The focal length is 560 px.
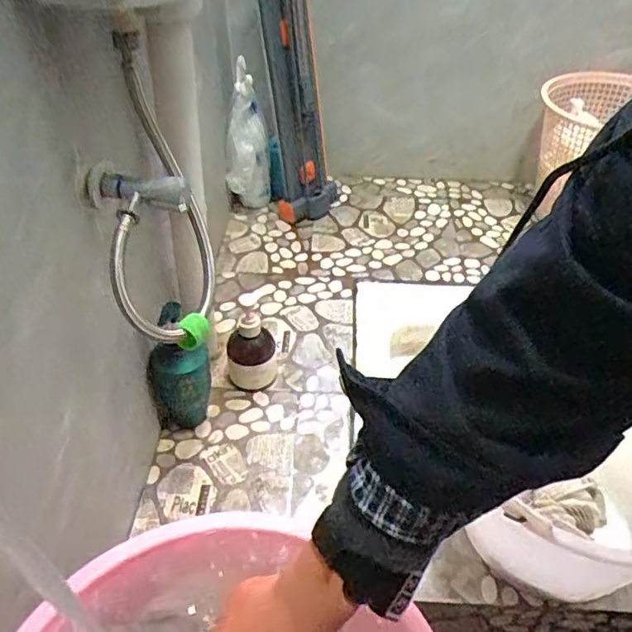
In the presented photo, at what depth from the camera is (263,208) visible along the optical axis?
121.6 cm

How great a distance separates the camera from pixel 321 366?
2.928ft

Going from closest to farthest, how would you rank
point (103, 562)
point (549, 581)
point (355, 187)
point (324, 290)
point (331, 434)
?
1. point (103, 562)
2. point (549, 581)
3. point (331, 434)
4. point (324, 290)
5. point (355, 187)

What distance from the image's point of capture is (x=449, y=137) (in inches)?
52.75

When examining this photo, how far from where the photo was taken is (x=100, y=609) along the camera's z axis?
1.458 ft

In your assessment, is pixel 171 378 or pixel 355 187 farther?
pixel 355 187

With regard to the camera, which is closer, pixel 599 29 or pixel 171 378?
pixel 171 378

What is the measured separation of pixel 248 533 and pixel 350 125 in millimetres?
954

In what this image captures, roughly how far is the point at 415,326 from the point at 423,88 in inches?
24.51

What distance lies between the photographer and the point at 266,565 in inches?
17.89

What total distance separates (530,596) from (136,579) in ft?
1.415

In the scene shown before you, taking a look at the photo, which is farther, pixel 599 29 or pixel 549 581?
pixel 599 29

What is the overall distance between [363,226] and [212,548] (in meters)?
0.834

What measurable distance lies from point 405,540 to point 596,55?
1195mm

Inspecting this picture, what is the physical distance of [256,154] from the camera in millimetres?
1140

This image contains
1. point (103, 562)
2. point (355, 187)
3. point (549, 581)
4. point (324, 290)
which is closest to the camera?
point (103, 562)

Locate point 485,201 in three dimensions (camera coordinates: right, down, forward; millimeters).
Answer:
(382, -257, 1269)

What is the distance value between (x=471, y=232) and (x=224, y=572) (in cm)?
90.9

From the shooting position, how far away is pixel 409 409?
0.325 meters

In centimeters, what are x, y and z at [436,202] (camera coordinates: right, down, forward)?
(26.9, -25.5, 126.4)

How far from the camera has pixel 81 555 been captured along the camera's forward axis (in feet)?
1.976

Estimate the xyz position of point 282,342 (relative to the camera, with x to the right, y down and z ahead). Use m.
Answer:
(-0.055, 0.043, 0.926)

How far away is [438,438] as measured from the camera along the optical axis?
1.033 feet
